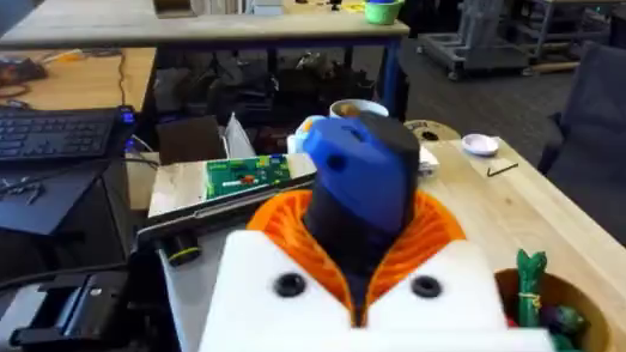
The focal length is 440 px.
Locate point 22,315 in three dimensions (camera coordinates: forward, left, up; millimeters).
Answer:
(361, 224, -108)

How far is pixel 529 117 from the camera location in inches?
122.80

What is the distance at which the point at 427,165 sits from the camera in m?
0.886

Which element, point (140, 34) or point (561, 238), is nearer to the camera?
point (561, 238)

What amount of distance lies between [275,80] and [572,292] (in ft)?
8.782

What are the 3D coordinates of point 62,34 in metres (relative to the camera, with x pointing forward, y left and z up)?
(1.880, 1.027, 0.587)

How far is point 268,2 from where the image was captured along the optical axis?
2.188 meters

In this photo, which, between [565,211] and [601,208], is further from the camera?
[601,208]

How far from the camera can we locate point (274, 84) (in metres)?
2.977

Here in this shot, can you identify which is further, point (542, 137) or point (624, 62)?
point (542, 137)

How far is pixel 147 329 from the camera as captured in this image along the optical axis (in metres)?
0.373

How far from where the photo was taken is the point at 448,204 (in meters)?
0.804

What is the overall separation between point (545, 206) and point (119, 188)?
37.74 inches

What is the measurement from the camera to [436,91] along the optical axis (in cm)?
350.0

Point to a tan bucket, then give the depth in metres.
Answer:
(590,331), 0.484 metres

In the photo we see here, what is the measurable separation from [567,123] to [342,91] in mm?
1576

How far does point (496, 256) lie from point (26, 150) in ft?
2.893

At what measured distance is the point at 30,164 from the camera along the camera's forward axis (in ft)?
2.867
